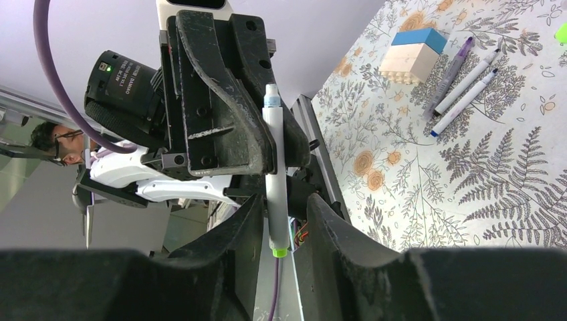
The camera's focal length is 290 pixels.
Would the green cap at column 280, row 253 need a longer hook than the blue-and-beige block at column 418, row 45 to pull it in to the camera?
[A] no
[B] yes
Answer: A
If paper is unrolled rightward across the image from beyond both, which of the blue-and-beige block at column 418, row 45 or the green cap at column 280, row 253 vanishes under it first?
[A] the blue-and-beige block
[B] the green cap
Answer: B
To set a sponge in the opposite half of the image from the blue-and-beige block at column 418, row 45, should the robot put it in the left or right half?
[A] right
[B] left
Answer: B
